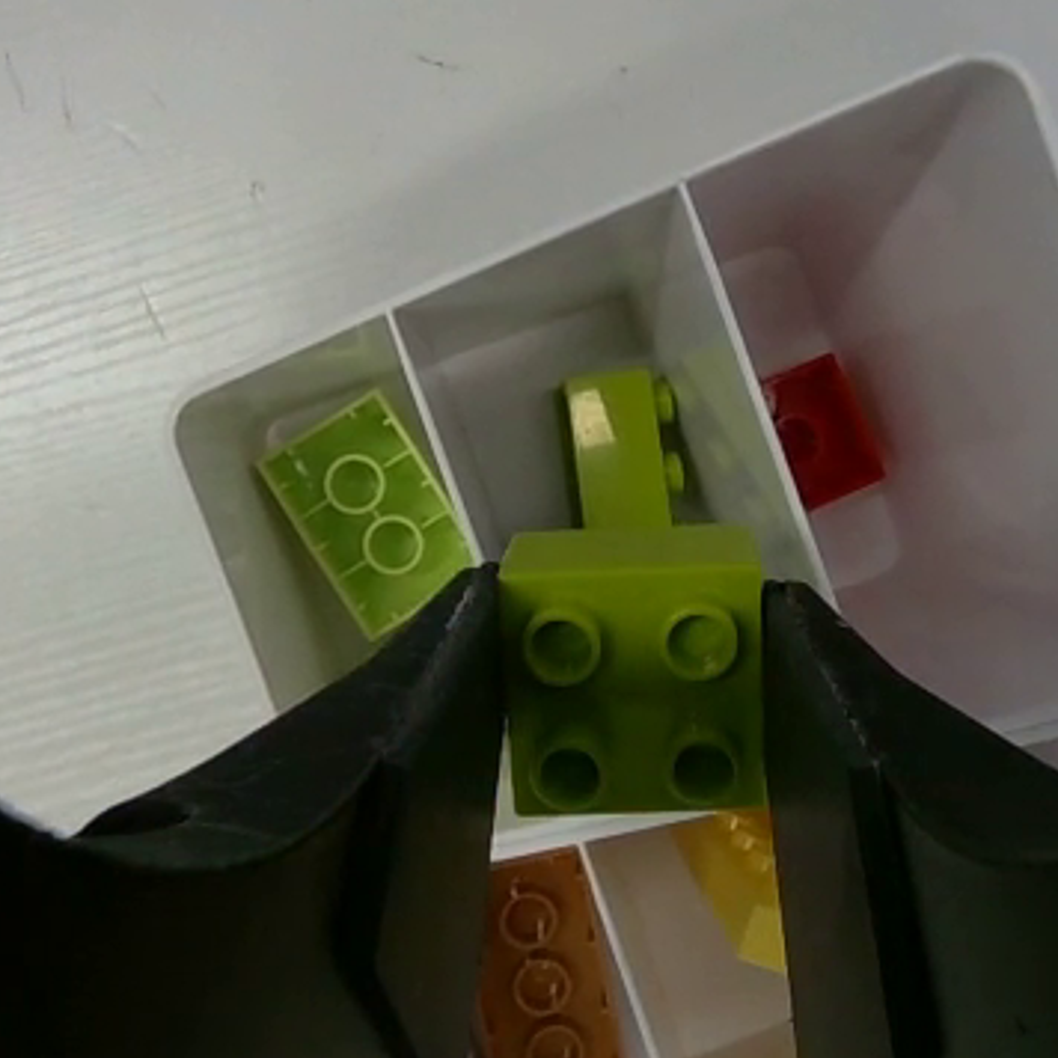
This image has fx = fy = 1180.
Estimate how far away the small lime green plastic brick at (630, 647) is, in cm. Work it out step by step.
Physical span ~ 3.4 cm
Opposite edges: (628, 531), (635, 810)
Span in the image = sqrt((635 - 628)**2 + (810 - 531)**2) = 279 px
Distance from the camera = focal length * physical span / span in the image = 1180 * 3.4 / 279 = 14.4 cm
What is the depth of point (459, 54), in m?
0.287
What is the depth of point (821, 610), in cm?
12.9
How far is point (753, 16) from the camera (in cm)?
29.3
